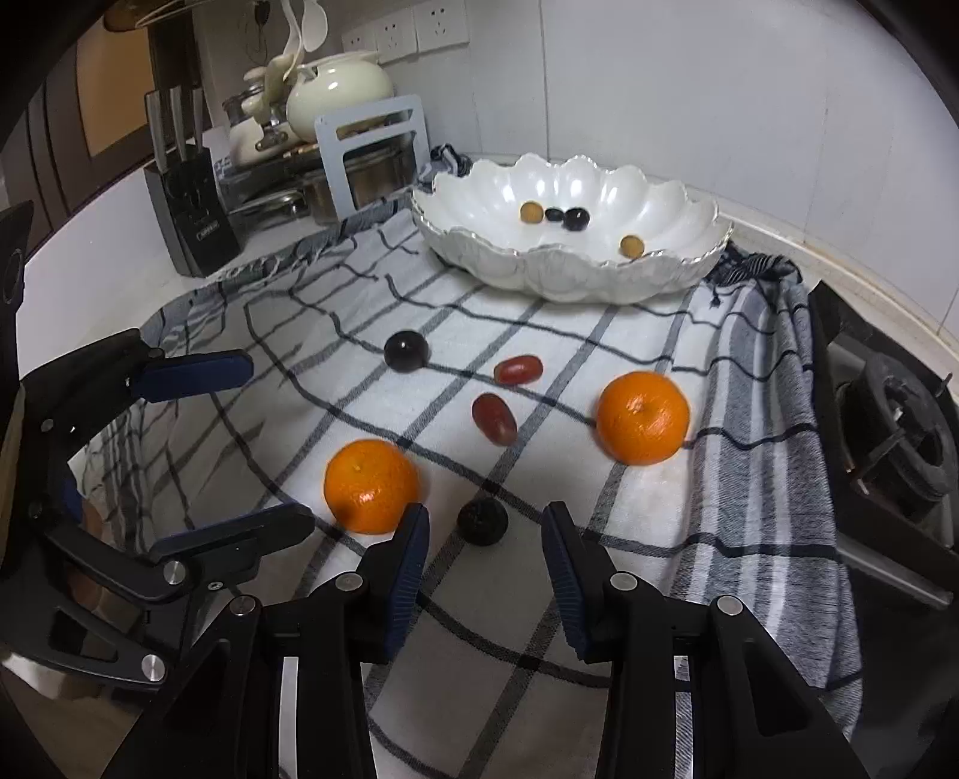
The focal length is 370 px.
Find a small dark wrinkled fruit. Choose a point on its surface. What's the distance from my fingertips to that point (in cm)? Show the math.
Where the fingertips would meet: pixel (488, 513), depth ≈ 12.9 cm
Small dark wrinkled fruit: pixel (483, 522), depth ≈ 15.4 cm
Ahead = object depth - fingertip depth = 15.4 - 12.9 = 2.5 cm
Right of the fingertips ≈ -0.2 cm
Down from the fingertips ≈ 1.1 cm
Distance = √(ahead² + right² + down²) = √(2.5² + (-0.2)² + 1.1²) = 2.7 cm
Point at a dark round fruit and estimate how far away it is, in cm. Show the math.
Location: (406, 351)
Edge pixels: (384, 358), (428, 344)
Size in pixels = √((428 - 384)² + (358 - 344)²) = 46 px
True size ≈ 3.0 cm
Distance = focal length × true size / size in pixels = 370 × 3.0 / 46 = 24.1 cm
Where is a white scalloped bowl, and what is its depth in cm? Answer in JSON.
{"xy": [576, 282], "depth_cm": 21.6}
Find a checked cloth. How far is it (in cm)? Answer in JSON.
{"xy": [516, 630], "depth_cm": 13.3}
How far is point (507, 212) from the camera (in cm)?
36.6
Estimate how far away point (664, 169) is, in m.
0.329
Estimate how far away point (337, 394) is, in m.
0.227
